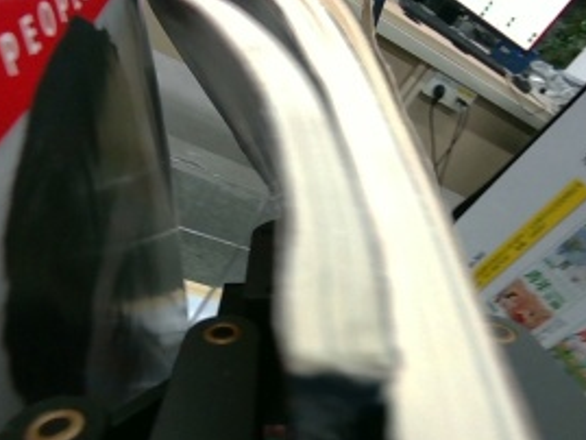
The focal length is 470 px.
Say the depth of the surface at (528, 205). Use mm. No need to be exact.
~220 mm
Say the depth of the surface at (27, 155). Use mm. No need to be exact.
~70 mm
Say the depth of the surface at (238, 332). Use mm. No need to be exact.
~79 mm
